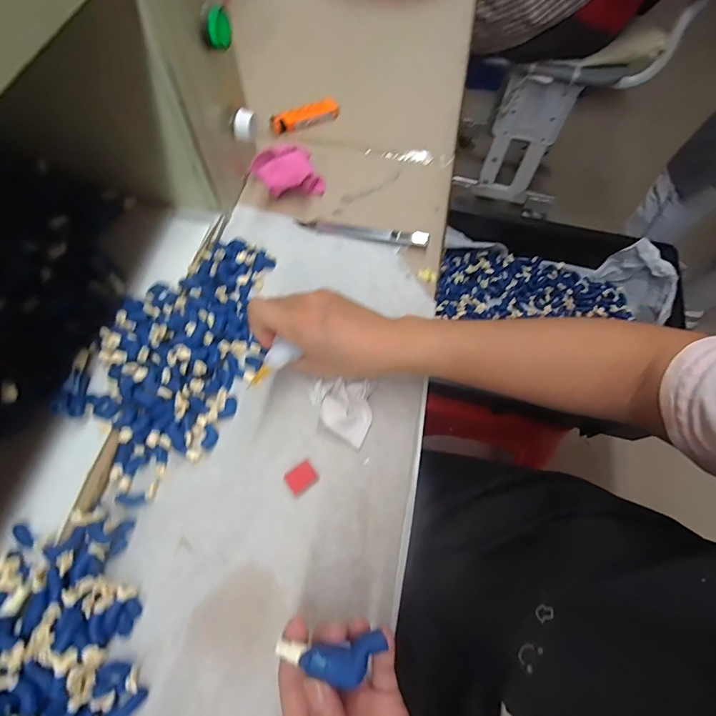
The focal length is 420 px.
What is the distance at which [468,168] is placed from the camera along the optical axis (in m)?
1.542

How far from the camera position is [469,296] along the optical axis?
670mm

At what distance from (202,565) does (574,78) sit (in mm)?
1191

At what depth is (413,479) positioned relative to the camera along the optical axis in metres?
0.326

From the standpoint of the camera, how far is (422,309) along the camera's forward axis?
0.389 m

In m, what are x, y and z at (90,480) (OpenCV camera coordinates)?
(-0.195, 0.089, 0.303)

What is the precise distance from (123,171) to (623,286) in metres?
0.715

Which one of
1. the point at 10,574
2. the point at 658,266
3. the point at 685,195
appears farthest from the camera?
the point at 685,195

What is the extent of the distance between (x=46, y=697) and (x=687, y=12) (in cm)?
135.3

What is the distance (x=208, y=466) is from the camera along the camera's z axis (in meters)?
0.322

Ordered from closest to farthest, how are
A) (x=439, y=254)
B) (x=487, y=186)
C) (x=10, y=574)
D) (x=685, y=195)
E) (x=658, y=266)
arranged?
(x=10, y=574) < (x=439, y=254) < (x=658, y=266) < (x=685, y=195) < (x=487, y=186)

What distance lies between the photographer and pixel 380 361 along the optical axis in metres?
0.311

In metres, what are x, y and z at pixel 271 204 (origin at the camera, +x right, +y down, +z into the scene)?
(-0.091, -0.161, 0.437)

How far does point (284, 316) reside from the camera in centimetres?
30.1

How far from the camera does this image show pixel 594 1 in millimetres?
852

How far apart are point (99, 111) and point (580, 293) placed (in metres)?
0.681

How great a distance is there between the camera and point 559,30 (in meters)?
0.956

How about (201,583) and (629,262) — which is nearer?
(201,583)

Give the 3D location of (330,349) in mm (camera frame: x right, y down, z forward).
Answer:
(-20, -7, 305)

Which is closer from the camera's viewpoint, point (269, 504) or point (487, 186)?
point (269, 504)

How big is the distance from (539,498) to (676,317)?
367 mm

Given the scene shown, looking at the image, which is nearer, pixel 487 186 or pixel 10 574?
pixel 10 574

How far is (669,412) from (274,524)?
28.7 cm
